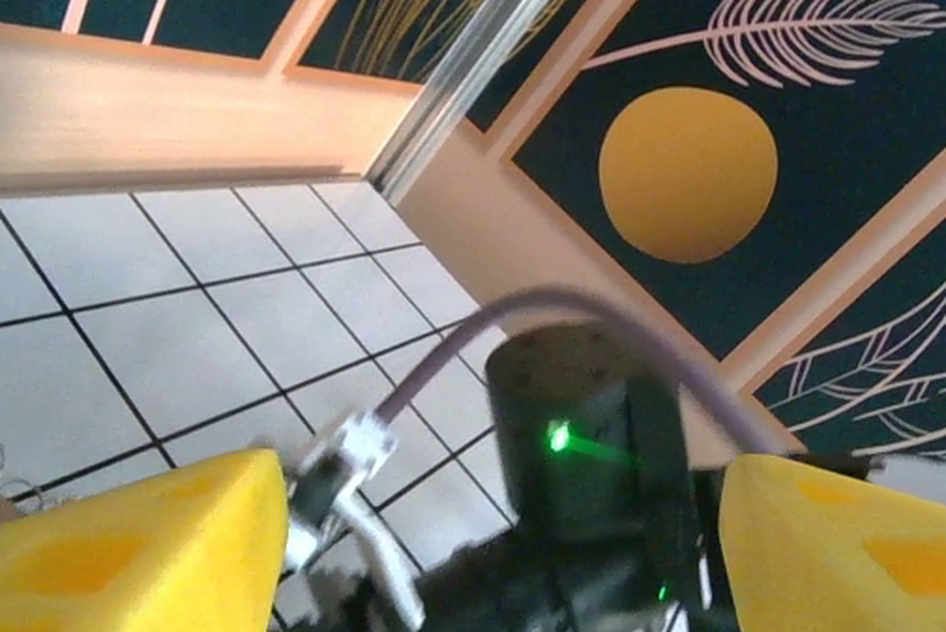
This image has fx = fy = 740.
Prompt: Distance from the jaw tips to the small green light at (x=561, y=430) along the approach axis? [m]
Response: Approx. 0.126 m

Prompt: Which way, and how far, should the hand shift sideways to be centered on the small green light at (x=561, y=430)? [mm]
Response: Right by 21 mm

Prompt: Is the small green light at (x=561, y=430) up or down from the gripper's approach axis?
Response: Down

